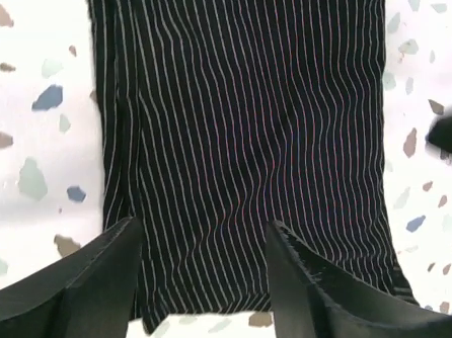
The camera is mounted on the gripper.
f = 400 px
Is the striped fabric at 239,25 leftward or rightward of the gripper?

right

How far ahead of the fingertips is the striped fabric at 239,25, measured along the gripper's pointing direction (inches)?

4.3 in

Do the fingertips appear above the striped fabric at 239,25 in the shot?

no

